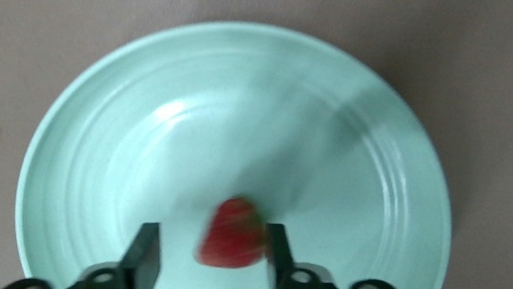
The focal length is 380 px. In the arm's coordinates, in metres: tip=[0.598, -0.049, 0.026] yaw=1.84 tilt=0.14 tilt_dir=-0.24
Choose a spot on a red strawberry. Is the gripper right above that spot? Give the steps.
Red strawberry: pixel (234, 242)
Going straight down, the gripper lands at: (217, 222)
Error right in the picture ~ 0.008 m
Error up in the picture ~ -0.007 m
Picture right, in the arm's axes = (cos(yaw), sin(yaw)) = (cos(1.84), sin(1.84)) = (-0.266, 0.964)
Picture up, in the arm's axes = (-sin(yaw), cos(yaw)) = (-0.964, -0.266)
Move = error right * picture right + error up * picture up = 0.008 * (-0.266, 0.964) + (-0.007) * (-0.964, -0.266) = (0.005, 0.010) m
New position = tip + move = (0.598, -0.049) + (0.005, 0.010) = (0.603, -0.039) m
Distance to move = sqrt(0.005**2 + 0.010**2) = 0.011 m
Lined up (within 0.02 m)? 0.011 < 0.02, so yes
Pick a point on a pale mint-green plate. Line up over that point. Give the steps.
Pale mint-green plate: pixel (197, 115)
Going straight down, the gripper lands at: (217, 222)
Error right in the picture ~ -0.009 m
Error up in the picture ~ 0.050 m
Picture right, in the arm's axes = (cos(yaw), sin(yaw)) = (cos(1.84), sin(1.84)) = (-0.266, 0.964)
Picture up, in the arm's axes = (-sin(yaw), cos(yaw)) = (-0.964, -0.266)
Move = error right * picture right + error up * picture up = -0.009 * (-0.266, 0.964) + 0.050 * (-0.964, -0.266) = (-0.046, -0.022) m
New position = tip + move = (0.598, -0.049) + (-0.046, -0.022) = (0.552, -0.071) m
Distance to move = sqrt((-0.046)**2 + (-0.022)**2) = 0.051 m
Lined up before moving (within 0.02 m)? 0.051 >= 0.02, so no
